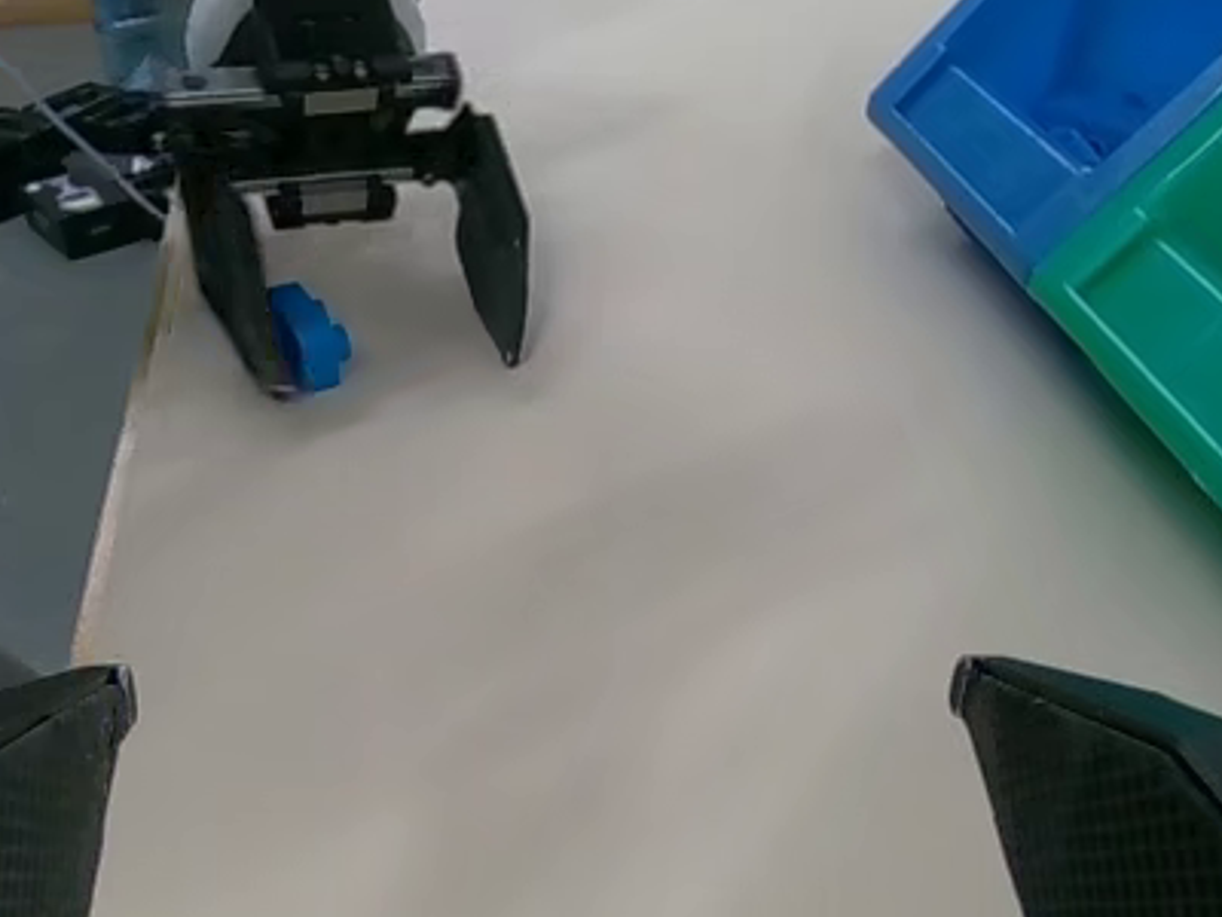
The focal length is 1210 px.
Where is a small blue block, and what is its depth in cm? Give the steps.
Location: (310, 337)
Endpoints: (284, 286), (338, 385)
Apparent span = sqrt((338 - 284)^2 + (385 - 286)^2) = 113 px
True span ≈ 2.9 cm
Distance from the camera = focal length * true span / apparent span = 1210 * 2.9 / 113 = 31.1 cm
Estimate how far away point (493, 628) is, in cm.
23.6
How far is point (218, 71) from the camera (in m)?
0.312
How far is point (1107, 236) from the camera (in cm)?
26.5
